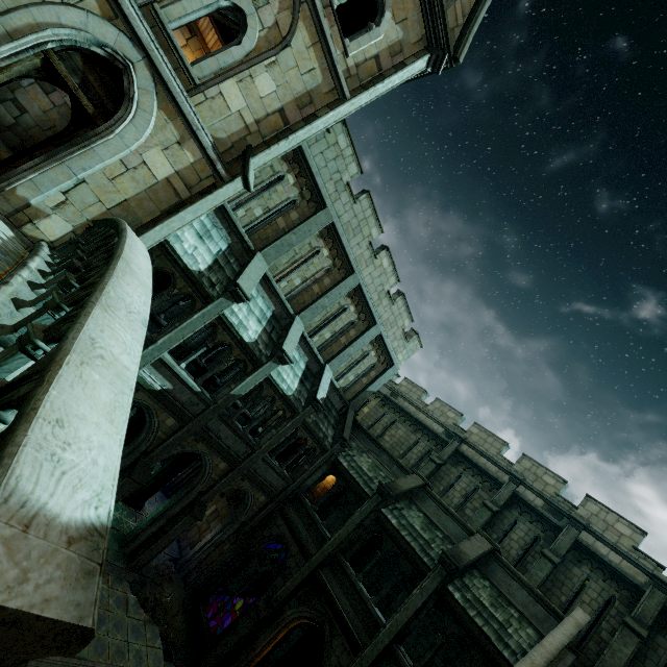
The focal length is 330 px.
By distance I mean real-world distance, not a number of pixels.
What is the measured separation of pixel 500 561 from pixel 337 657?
6643 millimetres

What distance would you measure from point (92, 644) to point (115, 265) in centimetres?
1296

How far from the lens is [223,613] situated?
53.3ft

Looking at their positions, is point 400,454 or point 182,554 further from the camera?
point 400,454

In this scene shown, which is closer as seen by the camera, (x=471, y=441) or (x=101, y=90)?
(x=101, y=90)

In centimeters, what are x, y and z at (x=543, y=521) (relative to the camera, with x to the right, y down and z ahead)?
(967, 866, 1536)

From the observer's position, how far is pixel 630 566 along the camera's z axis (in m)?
13.1

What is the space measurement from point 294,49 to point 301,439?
20845 mm

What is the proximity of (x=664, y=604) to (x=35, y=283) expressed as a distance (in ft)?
66.4

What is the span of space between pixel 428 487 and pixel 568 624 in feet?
20.6

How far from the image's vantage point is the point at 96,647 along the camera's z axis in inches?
377

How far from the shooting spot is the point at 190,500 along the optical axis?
13.5m

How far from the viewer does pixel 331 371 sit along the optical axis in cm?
1664

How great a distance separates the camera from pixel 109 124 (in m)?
7.30

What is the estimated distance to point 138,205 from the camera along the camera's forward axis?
26.6ft

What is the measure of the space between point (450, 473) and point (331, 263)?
524 inches

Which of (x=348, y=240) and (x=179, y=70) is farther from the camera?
(x=348, y=240)

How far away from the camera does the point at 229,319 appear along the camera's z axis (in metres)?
11.6

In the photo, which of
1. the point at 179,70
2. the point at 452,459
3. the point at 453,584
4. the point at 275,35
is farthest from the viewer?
the point at 452,459

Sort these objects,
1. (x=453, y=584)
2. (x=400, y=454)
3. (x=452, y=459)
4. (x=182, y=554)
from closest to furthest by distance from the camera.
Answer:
1. (x=453, y=584)
2. (x=182, y=554)
3. (x=452, y=459)
4. (x=400, y=454)

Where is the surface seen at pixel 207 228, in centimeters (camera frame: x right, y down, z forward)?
(-422, -352, 1120)

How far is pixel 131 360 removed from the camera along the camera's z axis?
5.90 feet

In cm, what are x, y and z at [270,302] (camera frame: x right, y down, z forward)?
(-260, -127, 1377)
